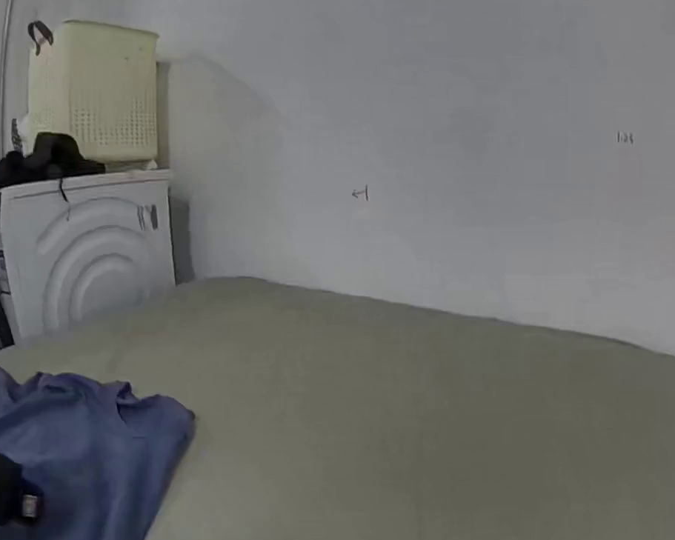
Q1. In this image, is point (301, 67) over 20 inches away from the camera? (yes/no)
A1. Yes

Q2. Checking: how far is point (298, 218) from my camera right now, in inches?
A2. 48 inches

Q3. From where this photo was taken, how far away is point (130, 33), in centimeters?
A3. 114 centimeters

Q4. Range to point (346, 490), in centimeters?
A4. 34 centimeters

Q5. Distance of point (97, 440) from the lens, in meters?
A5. 0.39 meters

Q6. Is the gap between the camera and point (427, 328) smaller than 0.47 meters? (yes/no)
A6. No

